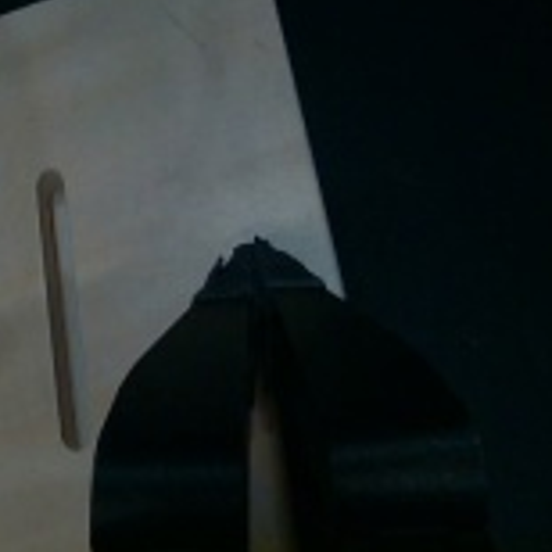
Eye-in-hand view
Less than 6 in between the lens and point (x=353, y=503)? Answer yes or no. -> Yes.
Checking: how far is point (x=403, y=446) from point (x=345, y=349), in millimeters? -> Approx. 22 mm.
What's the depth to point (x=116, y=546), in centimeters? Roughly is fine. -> Approx. 7 cm.
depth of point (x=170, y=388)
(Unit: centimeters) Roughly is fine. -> Approx. 8 cm.
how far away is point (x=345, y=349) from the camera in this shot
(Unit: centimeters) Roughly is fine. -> Approx. 10 cm.
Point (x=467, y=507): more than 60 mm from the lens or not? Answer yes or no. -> Yes.
